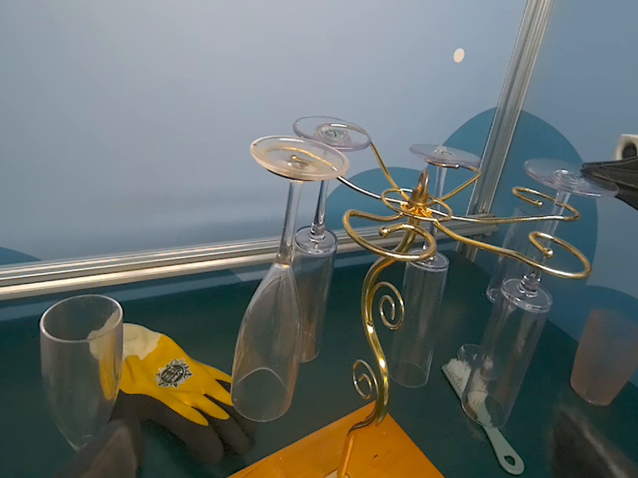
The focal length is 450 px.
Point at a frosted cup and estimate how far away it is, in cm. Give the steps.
Pixel: (606, 355)
Edges: (578, 396), (627, 318)
Span in the image = √((627 − 578)² + (396 − 318)²) = 92 px
Actual span ≈ 13.1 cm
Distance from the camera = focal length × actual span ÷ span in the image = 450 × 13.1 ÷ 92 = 64.1 cm
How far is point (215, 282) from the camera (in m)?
0.738
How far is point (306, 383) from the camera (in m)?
0.598
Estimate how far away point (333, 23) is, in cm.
68.8
